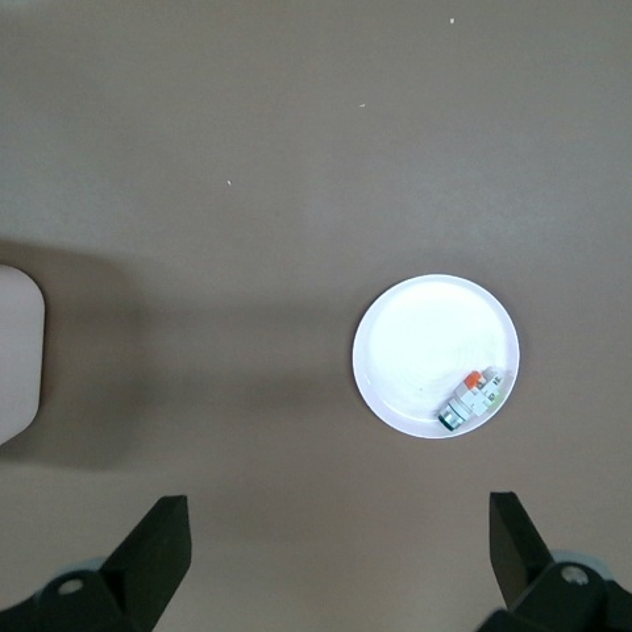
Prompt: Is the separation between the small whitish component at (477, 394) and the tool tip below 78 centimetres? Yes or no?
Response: yes

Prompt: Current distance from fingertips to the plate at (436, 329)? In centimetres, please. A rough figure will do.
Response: 42 centimetres, roughly.

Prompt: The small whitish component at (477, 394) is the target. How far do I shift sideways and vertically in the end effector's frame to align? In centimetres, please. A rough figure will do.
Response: Move the gripper 13 centimetres right and 7 centimetres down.

